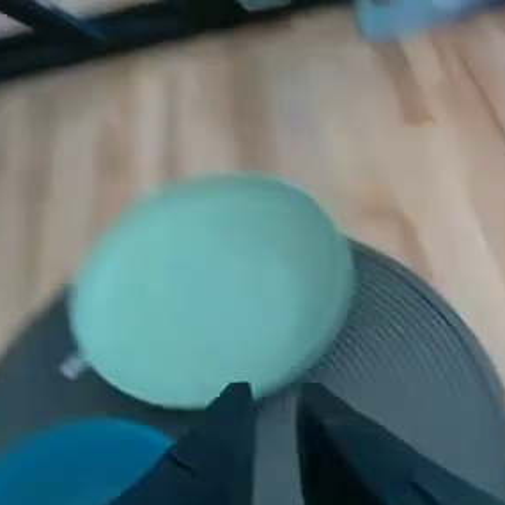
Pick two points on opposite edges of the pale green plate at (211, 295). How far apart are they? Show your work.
Physical span ≈ 21.0 cm
Edge pixels: (72, 316), (350, 264)
Span in the image = sqrt((350 - 72)^2 + (316 - 264)^2) = 283 px
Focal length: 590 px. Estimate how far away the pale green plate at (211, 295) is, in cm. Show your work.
Depth = focal length * physical span / span in the image = 590 * 21.0 / 283 = 43.8 cm
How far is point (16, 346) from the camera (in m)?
0.455
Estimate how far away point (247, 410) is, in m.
0.094
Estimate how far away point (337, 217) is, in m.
0.467
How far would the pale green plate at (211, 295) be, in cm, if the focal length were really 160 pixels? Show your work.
Depth = focal length * physical span / span in the image = 160 * 21.0 / 283 = 11.9 cm
